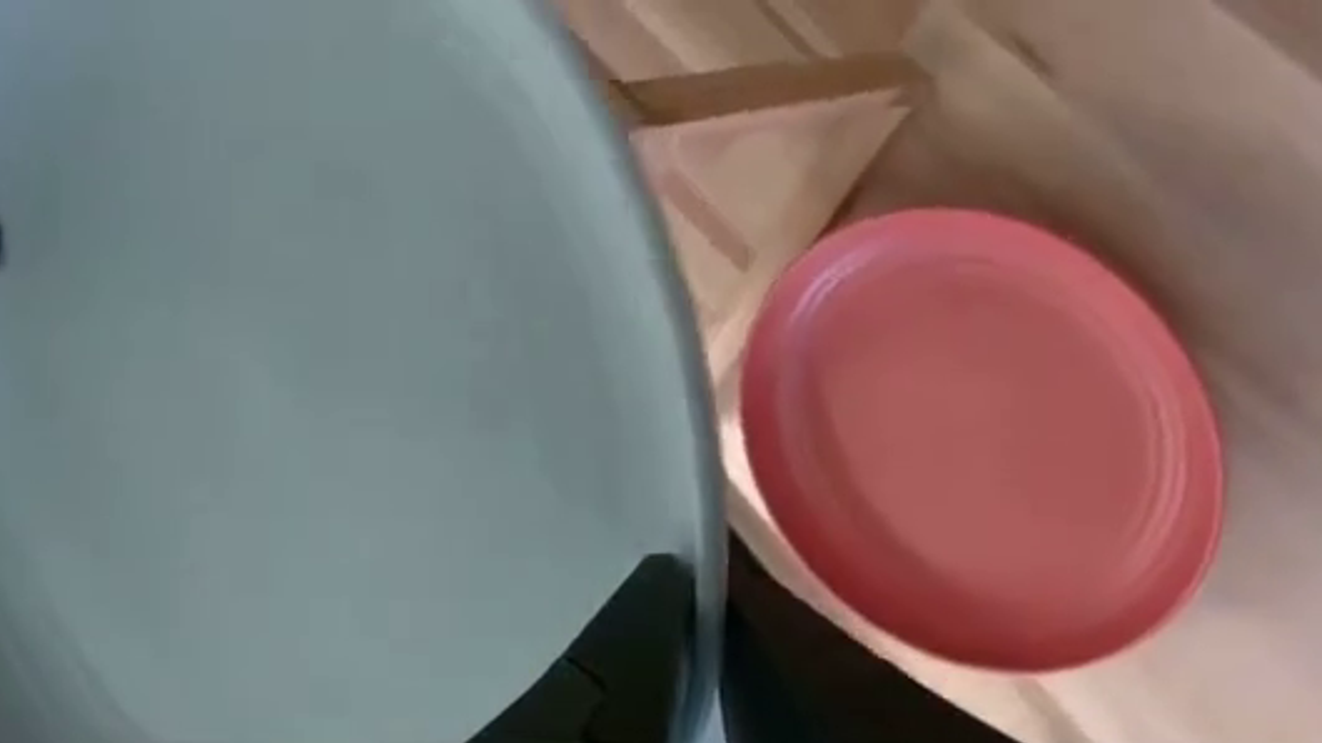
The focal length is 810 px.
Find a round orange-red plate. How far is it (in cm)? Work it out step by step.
Location: (979, 437)
Edges: (801, 259), (1163, 620)
Size in the image = √((1163 - 801)² + (620 - 259)²) = 511 px
Physical size ≈ 19.3 cm
Distance from the camera = focal length × physical size / size in the image = 810 × 19.3 / 511 = 30.6 cm
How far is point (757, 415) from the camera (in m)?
0.392
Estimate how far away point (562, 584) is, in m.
0.130
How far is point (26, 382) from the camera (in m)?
0.171
